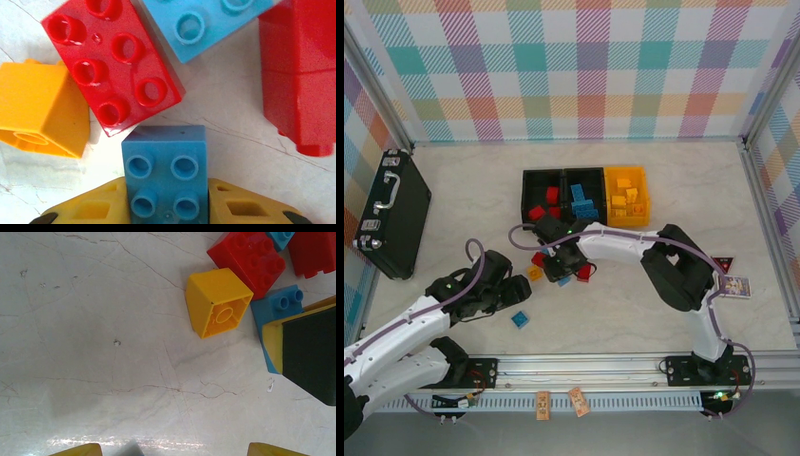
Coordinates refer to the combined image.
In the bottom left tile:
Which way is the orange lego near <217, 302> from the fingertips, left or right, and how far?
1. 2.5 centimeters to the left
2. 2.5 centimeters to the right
2. 2.5 centimeters to the right
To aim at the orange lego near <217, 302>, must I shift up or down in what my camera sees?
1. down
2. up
2. up
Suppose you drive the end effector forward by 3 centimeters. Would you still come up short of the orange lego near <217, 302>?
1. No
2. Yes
2. Yes
